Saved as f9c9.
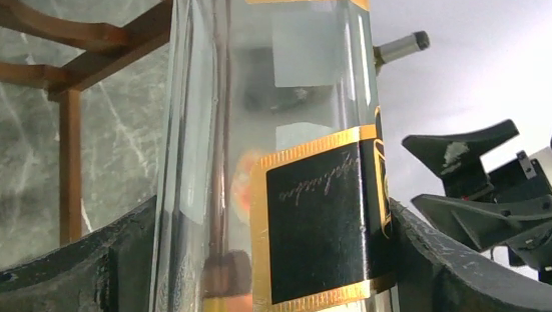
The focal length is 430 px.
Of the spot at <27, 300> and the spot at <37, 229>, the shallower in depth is the spot at <27, 300>.
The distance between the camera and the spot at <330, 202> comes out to 4 in.
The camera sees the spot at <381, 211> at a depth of 4 in.
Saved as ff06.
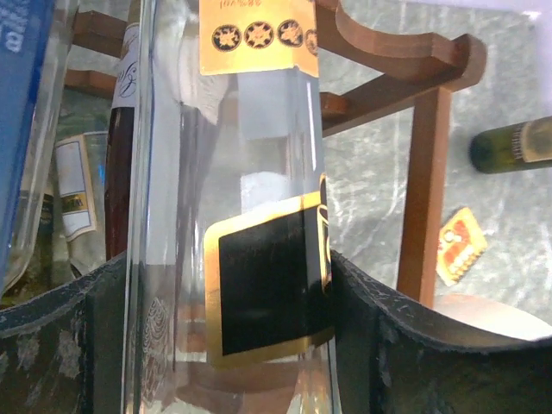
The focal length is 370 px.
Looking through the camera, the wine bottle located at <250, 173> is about 4 in away.
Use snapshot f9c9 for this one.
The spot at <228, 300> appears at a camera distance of 4 in.
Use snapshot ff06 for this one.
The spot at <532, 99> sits 29 in from the camera.
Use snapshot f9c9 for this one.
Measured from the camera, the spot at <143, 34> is 15 in away.
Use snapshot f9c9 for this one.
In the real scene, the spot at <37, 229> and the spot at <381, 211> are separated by 17 in, point to point.
